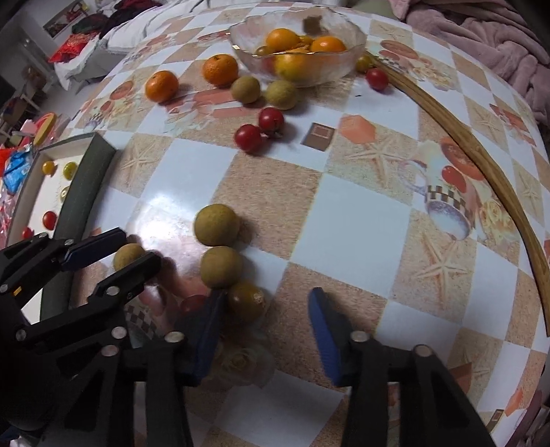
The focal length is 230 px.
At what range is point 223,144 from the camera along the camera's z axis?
167 millimetres

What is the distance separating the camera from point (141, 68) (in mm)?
249

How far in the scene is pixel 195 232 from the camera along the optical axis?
0.126 m

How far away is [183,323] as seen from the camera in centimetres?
8.3

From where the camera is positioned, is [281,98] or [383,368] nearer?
[383,368]

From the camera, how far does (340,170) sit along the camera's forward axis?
0.147 metres

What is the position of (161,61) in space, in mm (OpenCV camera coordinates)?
(-166, -249, 242)

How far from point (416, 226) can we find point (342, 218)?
53 mm

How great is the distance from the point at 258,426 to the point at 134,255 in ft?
0.462

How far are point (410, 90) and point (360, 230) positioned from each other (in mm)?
155

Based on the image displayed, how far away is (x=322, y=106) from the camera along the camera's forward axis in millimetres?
168

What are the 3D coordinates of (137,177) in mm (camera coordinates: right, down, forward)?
(-121, -42, 170)

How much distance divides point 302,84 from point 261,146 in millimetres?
68

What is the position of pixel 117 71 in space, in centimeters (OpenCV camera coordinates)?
(-28.7, -29.2, 27.1)

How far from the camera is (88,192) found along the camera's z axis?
0.163 metres

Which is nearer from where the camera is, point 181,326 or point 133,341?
point 181,326

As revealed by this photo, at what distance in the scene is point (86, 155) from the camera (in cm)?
15.0

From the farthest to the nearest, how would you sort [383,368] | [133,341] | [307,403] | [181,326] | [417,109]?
[417,109] → [133,341] → [307,403] → [181,326] → [383,368]

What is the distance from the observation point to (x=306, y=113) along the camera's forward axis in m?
0.167

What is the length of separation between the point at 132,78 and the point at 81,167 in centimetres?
19.9

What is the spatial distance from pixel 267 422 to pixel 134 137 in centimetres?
27.4

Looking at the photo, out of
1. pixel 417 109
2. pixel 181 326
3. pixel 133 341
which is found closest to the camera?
pixel 181 326

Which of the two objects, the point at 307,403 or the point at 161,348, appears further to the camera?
the point at 307,403
